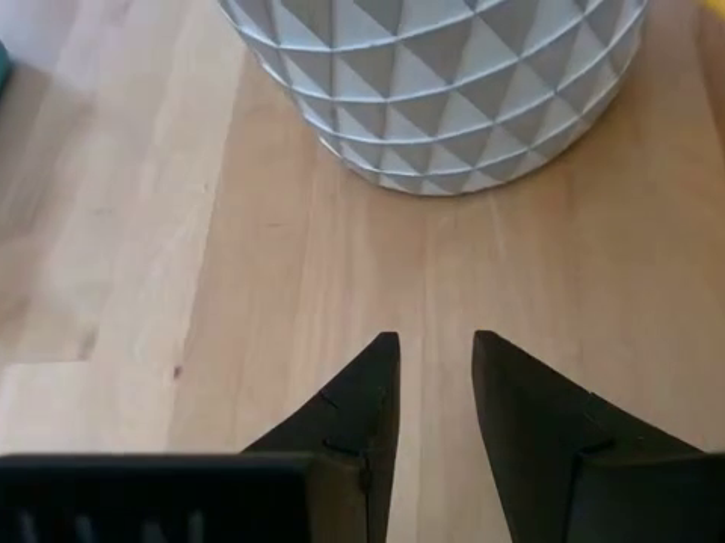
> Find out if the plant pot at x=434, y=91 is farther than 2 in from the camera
Yep.
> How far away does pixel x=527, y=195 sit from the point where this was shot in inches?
Approx. 6.3 in.
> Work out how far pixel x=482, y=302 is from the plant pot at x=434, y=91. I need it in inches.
Approx. 2.6 in.
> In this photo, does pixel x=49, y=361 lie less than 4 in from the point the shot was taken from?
Nope.
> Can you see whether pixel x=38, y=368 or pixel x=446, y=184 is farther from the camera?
Pixel x=38, y=368.
